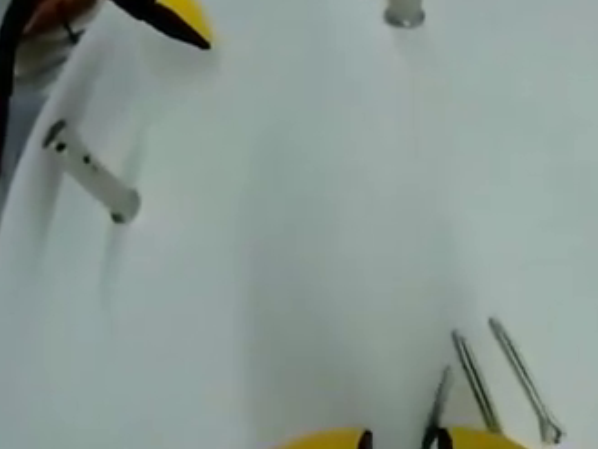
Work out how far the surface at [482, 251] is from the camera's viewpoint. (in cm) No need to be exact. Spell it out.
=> Thirteen centimetres
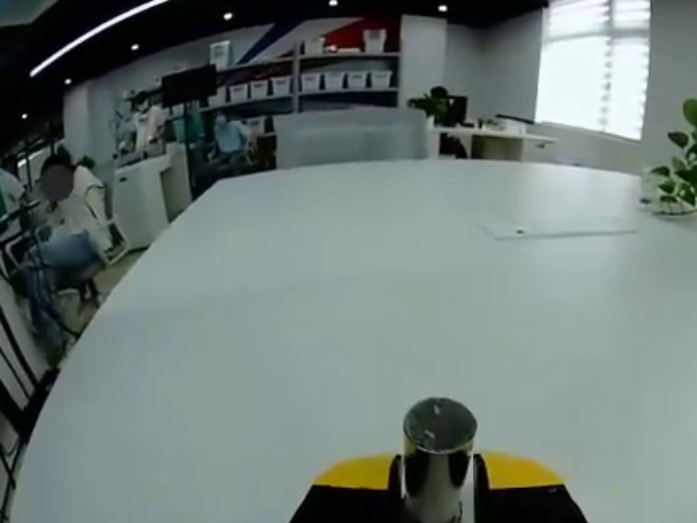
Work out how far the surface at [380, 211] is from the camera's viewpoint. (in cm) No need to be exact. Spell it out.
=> Forty-six centimetres
